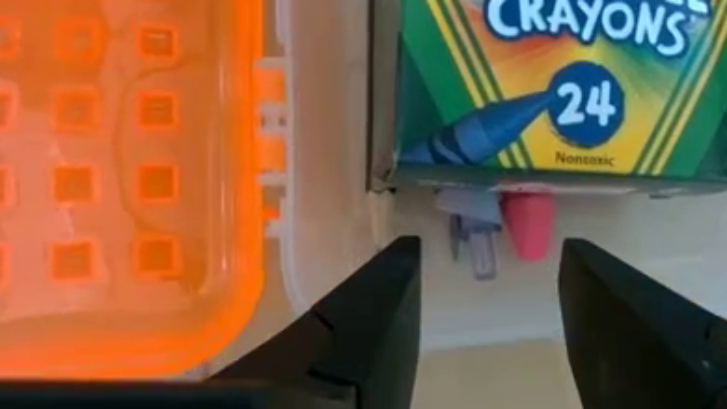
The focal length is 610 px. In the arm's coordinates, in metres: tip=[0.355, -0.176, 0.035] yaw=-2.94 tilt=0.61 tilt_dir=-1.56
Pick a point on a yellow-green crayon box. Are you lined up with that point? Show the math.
Yellow-green crayon box: pixel (567, 0)
Going straight down, the gripper lands at: (462, 280)
Error right in the picture ≈ 0.013 m
Error up in the picture ≈ 0.050 m
Picture right, in the arm's axes = (cos(yaw), sin(yaw)) = (cos(-2.94), sin(-2.94)) = (-0.980, -0.200)
Picture up, in the arm's axes = (-sin(yaw), cos(yaw)) = (0.200, -0.980)
Move = error right * picture right + error up * picture up = 0.013 * (-0.980, -0.200) + 0.050 * (0.200, -0.980) = (-0.003, -0.052) m
New position = tip + move = (0.355, -0.176) + (-0.003, -0.052) = (0.352, -0.228) m
Distance to move = sqrt((-0.003)^2 + (-0.052)^2) = 0.052 m
Lined up (within 0.02 m)? 0.052 >= 0.02, so no
